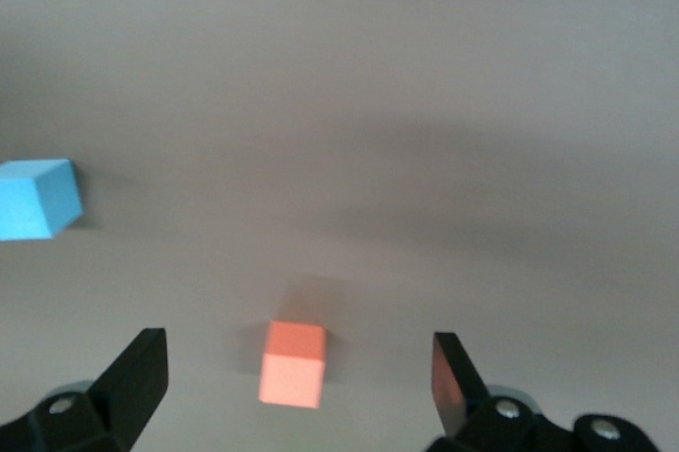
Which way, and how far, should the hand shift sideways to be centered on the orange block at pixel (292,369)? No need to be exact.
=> left 29 mm
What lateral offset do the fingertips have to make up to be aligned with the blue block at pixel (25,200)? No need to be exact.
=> left 269 mm
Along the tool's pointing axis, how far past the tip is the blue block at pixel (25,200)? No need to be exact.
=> approximately 251 mm
